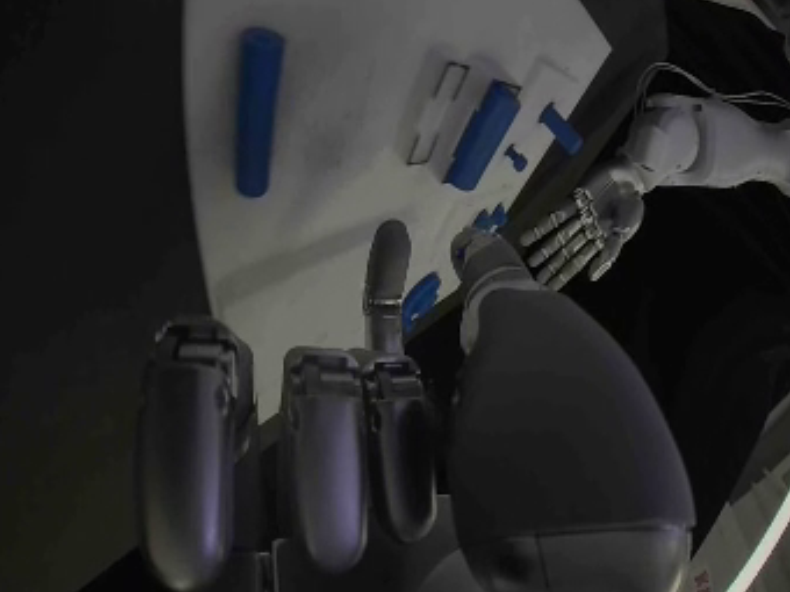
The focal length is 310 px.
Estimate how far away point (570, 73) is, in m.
0.235
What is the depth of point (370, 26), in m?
0.100
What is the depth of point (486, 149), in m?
0.178
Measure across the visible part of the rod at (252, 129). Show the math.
True span ≈ 4.8 cm
Opposite edges: (245, 195), (263, 29)
Span in the image = sqrt((263 - 245)^2 + (195 - 29)^2) = 167 px
